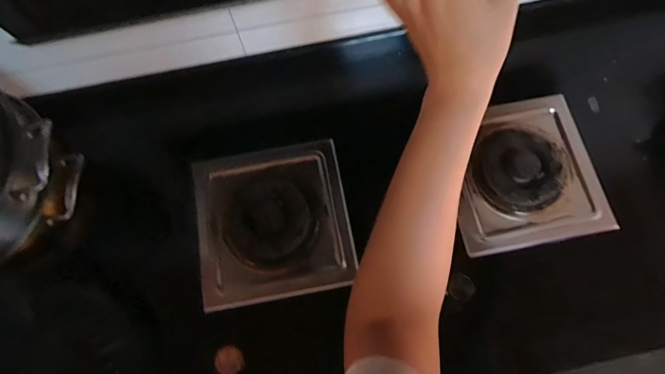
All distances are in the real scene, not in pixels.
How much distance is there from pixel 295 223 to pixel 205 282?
0.159 meters

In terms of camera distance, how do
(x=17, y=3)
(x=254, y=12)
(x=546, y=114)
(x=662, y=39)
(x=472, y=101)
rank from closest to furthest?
1. (x=472, y=101)
2. (x=17, y=3)
3. (x=254, y=12)
4. (x=546, y=114)
5. (x=662, y=39)

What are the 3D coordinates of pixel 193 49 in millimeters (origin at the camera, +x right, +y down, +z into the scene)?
(-215, -214, 595)

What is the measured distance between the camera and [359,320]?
33.9 centimetres

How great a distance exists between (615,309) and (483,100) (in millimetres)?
530

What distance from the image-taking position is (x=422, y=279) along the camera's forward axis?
0.328 meters

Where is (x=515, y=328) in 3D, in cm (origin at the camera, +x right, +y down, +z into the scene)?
(32.8, 25.4, 68.8)

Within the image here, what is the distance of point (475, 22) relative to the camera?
27.7 centimetres

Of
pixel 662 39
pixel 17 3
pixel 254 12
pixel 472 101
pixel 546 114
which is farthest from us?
pixel 662 39

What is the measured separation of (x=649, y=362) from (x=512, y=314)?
94.4 cm

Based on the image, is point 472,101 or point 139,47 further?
point 139,47

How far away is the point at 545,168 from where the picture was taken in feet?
1.930

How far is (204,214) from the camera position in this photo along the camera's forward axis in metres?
0.588

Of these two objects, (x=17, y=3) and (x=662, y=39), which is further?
(x=662, y=39)

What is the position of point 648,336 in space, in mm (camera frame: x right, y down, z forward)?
(482, 227, 584)

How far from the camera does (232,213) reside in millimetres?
590

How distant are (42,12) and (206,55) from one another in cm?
22.2

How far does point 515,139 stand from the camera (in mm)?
592

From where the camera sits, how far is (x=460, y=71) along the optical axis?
291 millimetres

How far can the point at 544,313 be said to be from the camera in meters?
0.670

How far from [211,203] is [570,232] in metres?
0.550

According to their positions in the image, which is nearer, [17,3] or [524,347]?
[17,3]

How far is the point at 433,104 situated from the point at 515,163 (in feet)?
1.137
